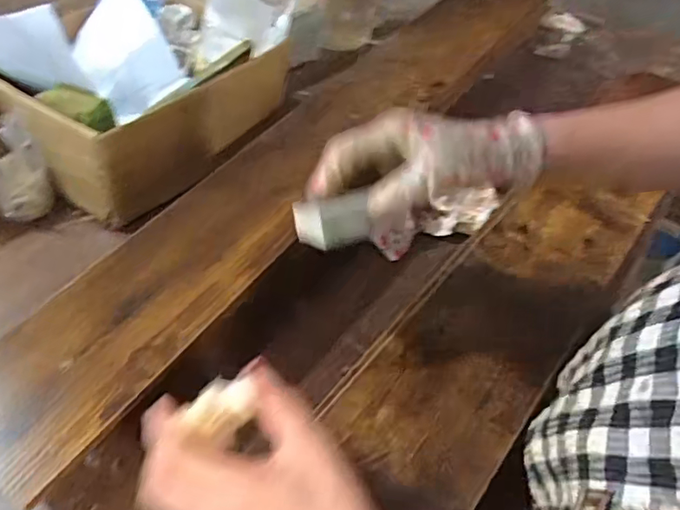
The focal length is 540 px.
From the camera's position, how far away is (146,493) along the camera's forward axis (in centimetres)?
30.0

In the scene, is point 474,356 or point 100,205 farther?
point 100,205

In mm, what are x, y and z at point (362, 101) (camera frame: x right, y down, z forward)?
(24, -182, 650)

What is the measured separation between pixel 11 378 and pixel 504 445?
0.368m

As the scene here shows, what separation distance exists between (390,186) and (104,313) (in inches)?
9.78

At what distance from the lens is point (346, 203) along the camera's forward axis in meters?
0.396

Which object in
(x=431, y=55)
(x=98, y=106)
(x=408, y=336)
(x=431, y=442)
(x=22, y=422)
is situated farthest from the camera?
(x=431, y=55)

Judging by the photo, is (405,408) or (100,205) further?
(100,205)

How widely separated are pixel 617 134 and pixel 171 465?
365 mm

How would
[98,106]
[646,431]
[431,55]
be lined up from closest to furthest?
[646,431]
[98,106]
[431,55]

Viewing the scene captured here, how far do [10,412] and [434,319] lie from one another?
0.345m

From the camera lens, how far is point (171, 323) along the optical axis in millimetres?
423

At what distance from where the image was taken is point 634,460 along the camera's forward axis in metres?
0.259

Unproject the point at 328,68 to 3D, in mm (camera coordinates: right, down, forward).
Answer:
(-24, -321, 931)

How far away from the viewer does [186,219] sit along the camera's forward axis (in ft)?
1.635

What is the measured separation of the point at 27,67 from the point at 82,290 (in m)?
0.292

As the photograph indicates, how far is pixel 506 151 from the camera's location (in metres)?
0.397

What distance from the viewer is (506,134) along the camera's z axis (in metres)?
0.403

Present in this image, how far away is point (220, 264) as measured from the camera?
1.534ft

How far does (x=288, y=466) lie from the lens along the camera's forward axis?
29.8 cm

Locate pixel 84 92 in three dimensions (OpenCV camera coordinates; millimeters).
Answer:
(-277, -176, 554)

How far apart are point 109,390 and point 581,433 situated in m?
0.307

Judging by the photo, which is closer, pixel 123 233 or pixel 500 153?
pixel 500 153
